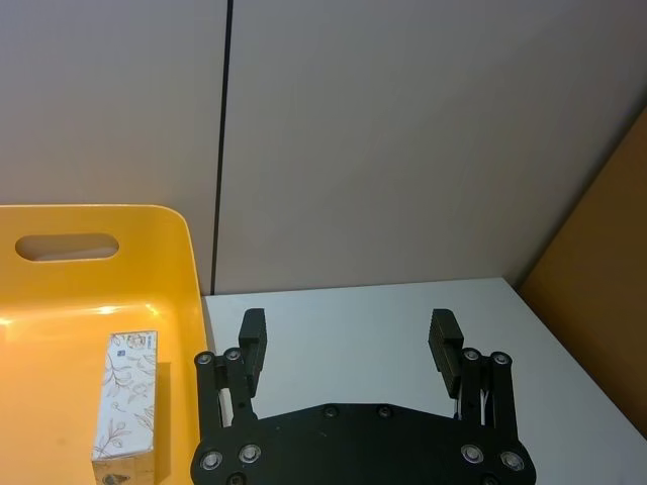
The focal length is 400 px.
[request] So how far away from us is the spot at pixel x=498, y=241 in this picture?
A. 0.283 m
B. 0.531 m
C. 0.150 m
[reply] B. 0.531 m
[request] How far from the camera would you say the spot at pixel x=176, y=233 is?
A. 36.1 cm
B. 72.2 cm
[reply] A. 36.1 cm
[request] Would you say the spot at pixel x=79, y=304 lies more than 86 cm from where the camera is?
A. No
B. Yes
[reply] A. No
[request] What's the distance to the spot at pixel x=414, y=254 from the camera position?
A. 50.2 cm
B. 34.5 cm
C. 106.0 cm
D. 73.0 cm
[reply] A. 50.2 cm
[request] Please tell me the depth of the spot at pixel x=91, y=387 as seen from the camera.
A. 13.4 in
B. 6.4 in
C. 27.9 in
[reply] A. 13.4 in
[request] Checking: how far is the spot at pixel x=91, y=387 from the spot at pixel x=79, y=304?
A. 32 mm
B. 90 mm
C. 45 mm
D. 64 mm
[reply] B. 90 mm
